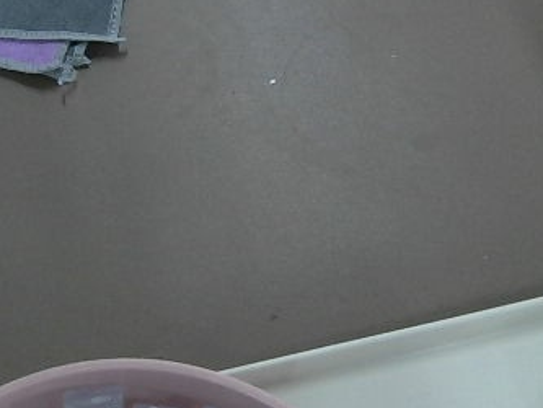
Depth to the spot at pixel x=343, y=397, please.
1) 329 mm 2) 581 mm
1)
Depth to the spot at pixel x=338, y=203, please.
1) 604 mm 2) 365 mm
2)
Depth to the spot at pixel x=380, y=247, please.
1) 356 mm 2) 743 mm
1)
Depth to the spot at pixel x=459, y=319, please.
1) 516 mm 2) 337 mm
2)
